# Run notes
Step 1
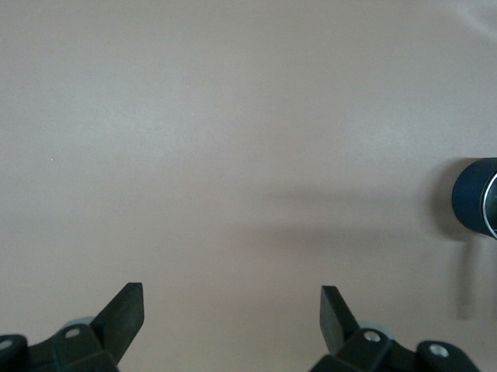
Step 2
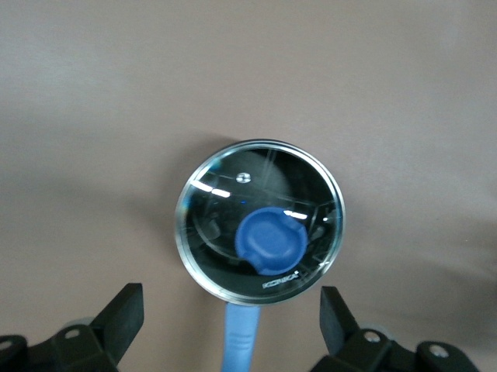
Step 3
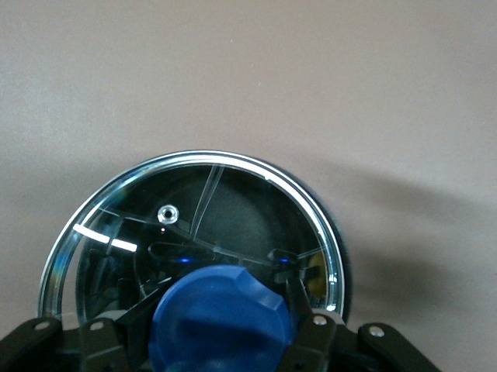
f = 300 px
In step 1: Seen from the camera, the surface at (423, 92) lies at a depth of 60 centimeters.
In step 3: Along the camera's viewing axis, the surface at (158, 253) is 19 centimeters out.
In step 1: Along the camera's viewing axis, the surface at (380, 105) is 60 centimeters out.
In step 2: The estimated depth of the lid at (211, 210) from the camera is 30 centimeters.
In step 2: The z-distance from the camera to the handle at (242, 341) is 31 centimeters.
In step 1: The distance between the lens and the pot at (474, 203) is 56 centimeters.
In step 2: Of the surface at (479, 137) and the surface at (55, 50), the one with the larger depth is the surface at (479, 137).
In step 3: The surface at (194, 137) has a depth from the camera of 26 centimeters.
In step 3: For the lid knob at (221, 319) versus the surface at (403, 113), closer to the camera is the lid knob at (221, 319).
